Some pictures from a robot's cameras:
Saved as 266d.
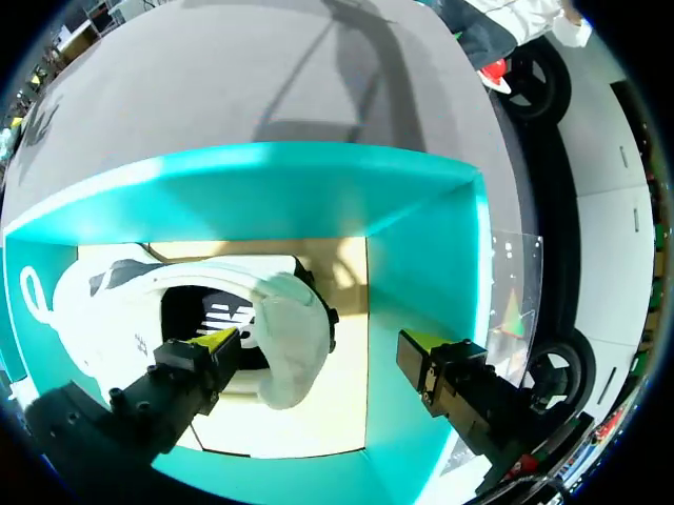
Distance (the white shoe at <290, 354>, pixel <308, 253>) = 4.8 in
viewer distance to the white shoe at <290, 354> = 3.0 in
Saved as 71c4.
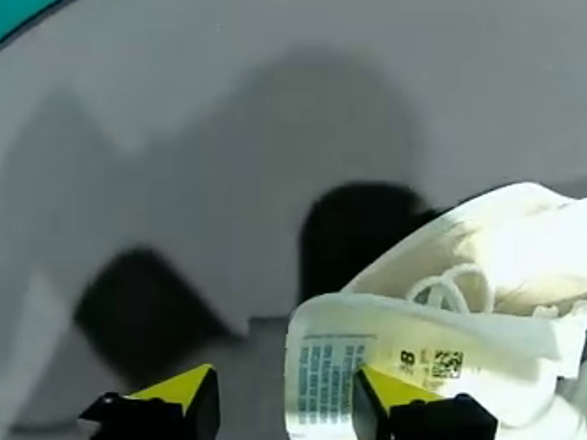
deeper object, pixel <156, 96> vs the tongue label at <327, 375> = Pixel <156, 96>
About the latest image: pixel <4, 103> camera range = 8.5 in
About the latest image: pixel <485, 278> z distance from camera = 5.7 in
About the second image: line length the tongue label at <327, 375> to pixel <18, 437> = 12.5 in
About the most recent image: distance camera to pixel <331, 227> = 7.0 in
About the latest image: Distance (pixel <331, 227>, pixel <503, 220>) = 3.2 in
